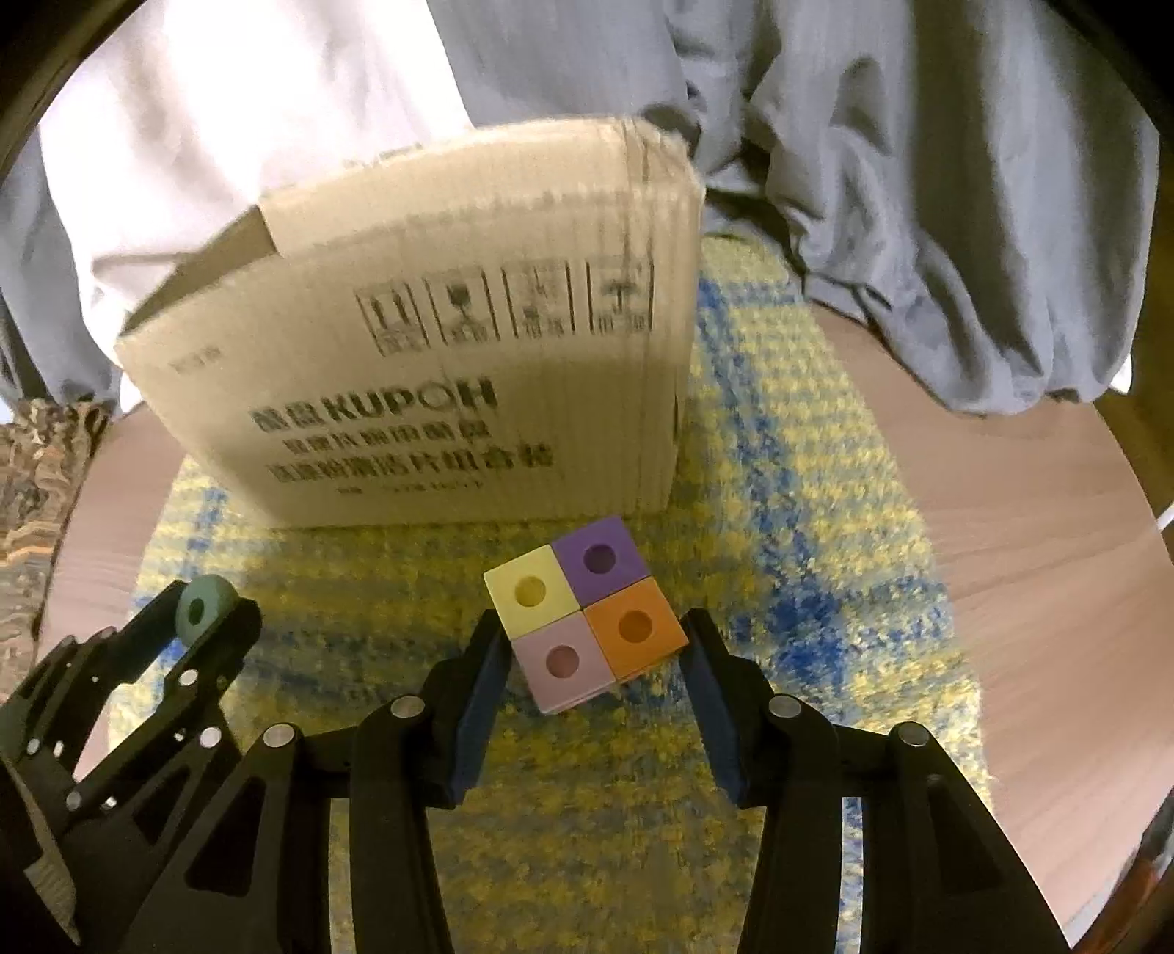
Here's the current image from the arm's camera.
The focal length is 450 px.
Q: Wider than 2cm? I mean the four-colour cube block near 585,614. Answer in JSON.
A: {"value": true}
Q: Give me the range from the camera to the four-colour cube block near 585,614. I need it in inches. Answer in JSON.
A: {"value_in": 4.2}
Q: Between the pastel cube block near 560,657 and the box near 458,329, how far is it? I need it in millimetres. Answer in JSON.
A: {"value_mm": 92}
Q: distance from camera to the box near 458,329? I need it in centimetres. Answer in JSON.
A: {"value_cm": 11.7}
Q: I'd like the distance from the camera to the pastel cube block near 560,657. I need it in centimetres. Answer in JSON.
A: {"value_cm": 10.3}
